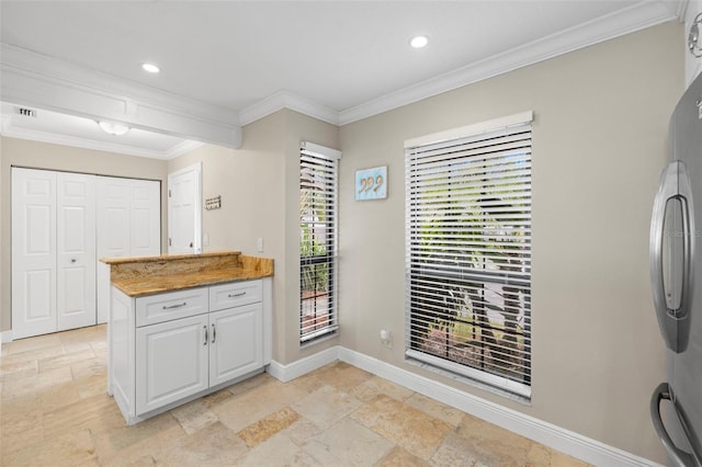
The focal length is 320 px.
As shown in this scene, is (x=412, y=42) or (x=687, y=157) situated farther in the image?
(x=412, y=42)

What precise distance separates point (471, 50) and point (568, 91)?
648 millimetres

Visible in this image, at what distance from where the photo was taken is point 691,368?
3.18ft

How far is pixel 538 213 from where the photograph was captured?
6.57 ft

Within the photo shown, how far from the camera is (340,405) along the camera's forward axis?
240 cm

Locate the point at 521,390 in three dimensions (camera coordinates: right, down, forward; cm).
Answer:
(113, 104, 210)

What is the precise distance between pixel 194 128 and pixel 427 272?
8.06ft

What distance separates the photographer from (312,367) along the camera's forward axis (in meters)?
2.98

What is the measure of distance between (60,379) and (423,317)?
3.19 meters

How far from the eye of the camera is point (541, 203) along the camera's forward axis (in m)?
1.99

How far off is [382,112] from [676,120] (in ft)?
6.69

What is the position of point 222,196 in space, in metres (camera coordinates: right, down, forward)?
(-1.45, -0.41, 3.55)

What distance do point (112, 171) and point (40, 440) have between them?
3.51 meters

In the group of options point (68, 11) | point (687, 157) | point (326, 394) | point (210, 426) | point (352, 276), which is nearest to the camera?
point (687, 157)

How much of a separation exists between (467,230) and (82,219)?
477 cm

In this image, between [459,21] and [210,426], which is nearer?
[459,21]

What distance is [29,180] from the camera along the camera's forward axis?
3799 millimetres

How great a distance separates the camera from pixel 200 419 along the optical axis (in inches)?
87.7

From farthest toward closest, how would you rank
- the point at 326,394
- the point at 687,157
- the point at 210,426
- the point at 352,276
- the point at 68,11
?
the point at 352,276 → the point at 326,394 → the point at 210,426 → the point at 68,11 → the point at 687,157

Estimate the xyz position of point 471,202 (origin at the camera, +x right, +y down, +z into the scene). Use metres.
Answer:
(0.87, -0.23, 2.30)

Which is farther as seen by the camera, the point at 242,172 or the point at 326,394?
the point at 242,172

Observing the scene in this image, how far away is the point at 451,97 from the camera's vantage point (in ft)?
7.92

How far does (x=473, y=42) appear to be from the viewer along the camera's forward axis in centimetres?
198
